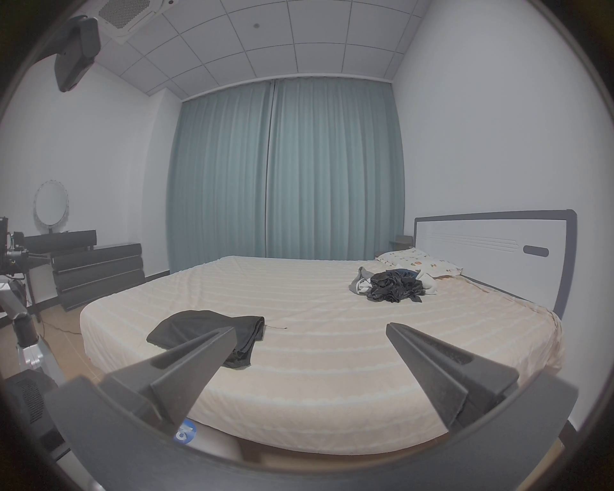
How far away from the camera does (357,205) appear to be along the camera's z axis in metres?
1.880

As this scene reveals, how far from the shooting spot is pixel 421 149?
53.78 inches

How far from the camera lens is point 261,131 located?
1.839m

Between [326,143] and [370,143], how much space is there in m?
0.554

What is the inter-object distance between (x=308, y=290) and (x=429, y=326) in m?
0.556

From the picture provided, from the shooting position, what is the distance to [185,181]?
1968mm

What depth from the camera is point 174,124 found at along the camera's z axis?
1832mm

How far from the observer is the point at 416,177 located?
1528 mm

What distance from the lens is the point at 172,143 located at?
6.243ft

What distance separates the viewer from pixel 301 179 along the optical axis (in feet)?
6.188

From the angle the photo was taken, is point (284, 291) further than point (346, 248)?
No

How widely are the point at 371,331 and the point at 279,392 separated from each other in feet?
1.101

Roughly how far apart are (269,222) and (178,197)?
1.475m

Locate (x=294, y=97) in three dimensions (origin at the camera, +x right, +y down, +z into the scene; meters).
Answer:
(-0.162, -1.989, 1.770)

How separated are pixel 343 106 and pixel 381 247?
6.221 feet

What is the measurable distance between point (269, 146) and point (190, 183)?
124.6 centimetres

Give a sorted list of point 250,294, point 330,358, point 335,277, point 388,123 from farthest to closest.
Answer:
point 388,123, point 335,277, point 250,294, point 330,358

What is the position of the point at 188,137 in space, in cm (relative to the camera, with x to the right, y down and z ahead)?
(-179.4, -163.4, 190.3)

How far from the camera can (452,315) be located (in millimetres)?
490

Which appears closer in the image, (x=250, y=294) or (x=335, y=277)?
(x=250, y=294)

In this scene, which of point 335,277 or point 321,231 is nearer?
point 335,277

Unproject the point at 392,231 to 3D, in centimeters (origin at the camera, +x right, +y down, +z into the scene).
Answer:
(106.1, -17.2, 191.4)

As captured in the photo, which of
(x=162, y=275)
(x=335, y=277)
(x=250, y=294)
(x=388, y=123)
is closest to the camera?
(x=250, y=294)
